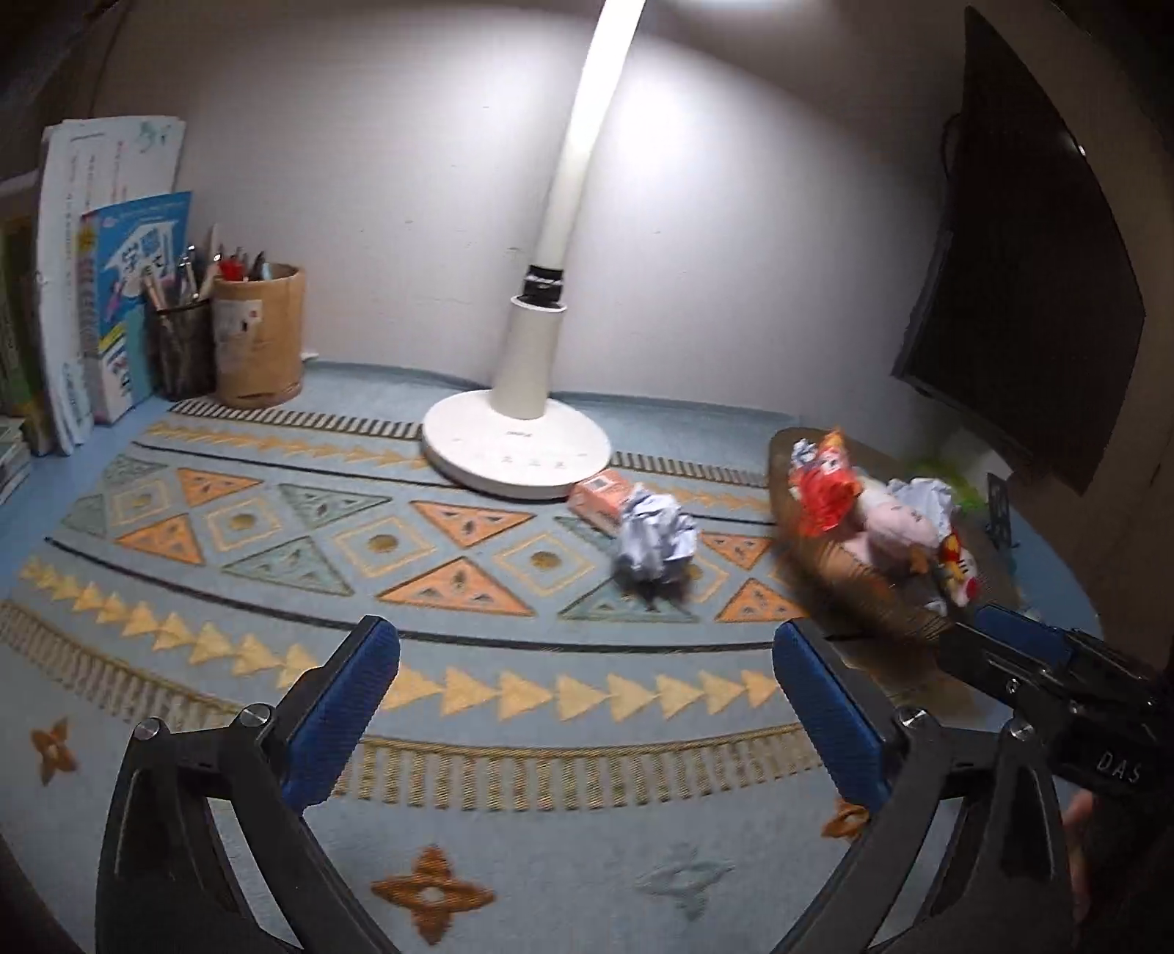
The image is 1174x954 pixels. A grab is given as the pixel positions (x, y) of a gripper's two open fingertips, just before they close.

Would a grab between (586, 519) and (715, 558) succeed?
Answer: Yes

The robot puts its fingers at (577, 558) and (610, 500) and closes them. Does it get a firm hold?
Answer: No

